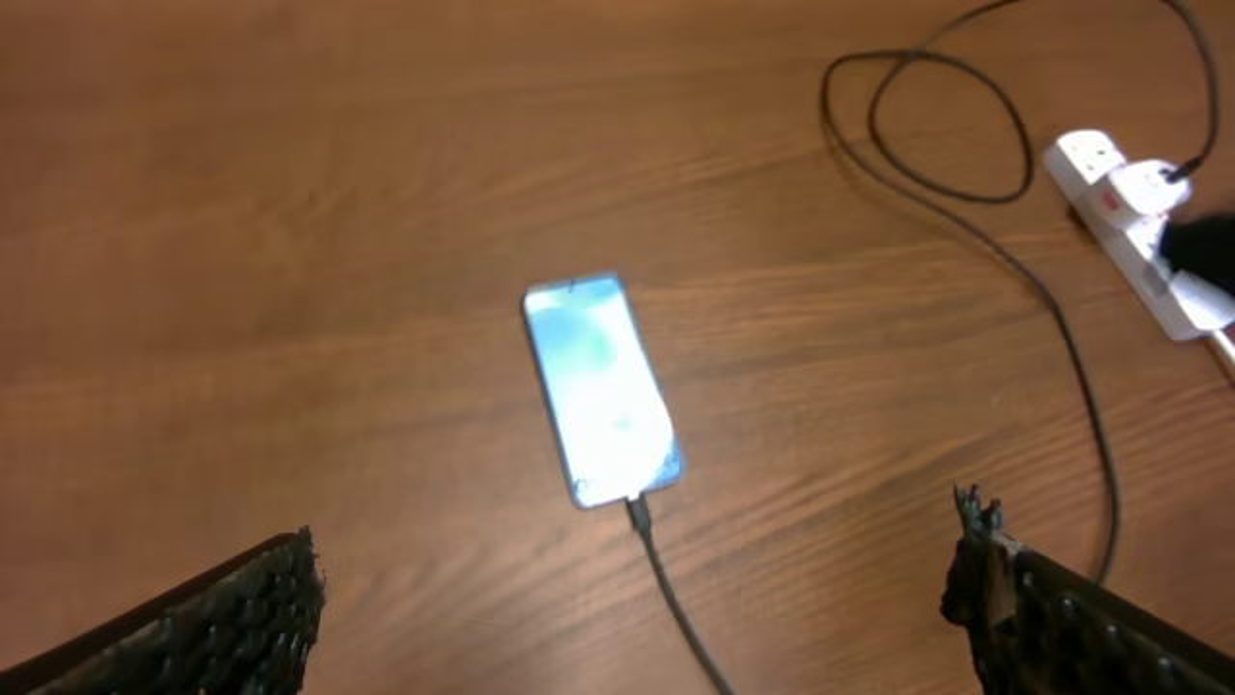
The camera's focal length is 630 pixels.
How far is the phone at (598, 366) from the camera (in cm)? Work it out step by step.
Actual size ≈ 15.9 cm
Edges: (576, 281), (632, 496)
Size in pixels = √((632 - 576)² + (496 - 281)²) = 222 px
Depth = focal length × actual size / size in pixels = 630 × 15.9 / 222 = 45.1 cm
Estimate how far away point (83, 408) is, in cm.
38.7
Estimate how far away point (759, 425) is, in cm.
44.4
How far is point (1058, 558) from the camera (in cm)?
43.6
